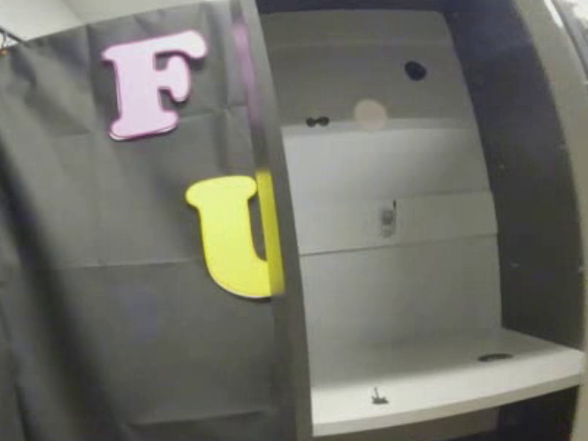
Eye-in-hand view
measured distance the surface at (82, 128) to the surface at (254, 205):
53.1 cm.
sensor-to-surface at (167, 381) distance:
102.3 cm.
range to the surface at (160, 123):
117.9 cm.
